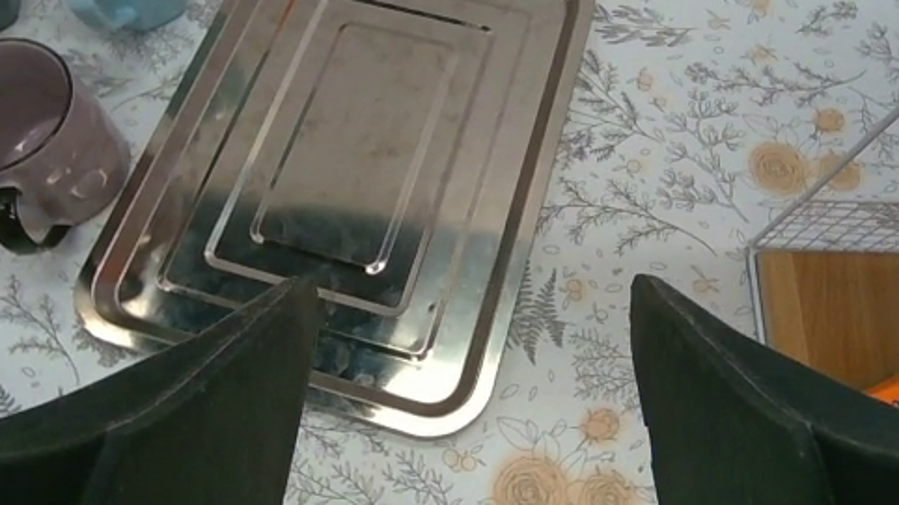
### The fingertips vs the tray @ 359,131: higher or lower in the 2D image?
Lower.

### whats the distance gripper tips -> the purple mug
430 millimetres.

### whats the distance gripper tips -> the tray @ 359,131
361 millimetres.

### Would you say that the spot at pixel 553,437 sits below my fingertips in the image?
Yes.

